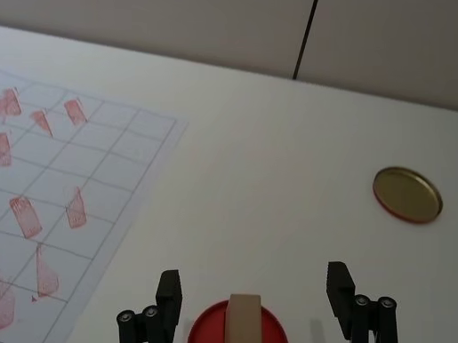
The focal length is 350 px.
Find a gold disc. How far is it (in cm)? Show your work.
Pixel: (407, 195)
Edge pixels: (374, 179), (440, 212)
Size in pixels = √((440 − 374)² + (212 − 179)²) = 74 px
True size ≈ 6.5 cm
Depth = focal length × true size ÷ size in pixels = 350 × 6.5 ÷ 74 = 30.7 cm
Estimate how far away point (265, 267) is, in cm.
26.2
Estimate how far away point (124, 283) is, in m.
0.239
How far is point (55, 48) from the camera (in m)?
0.389
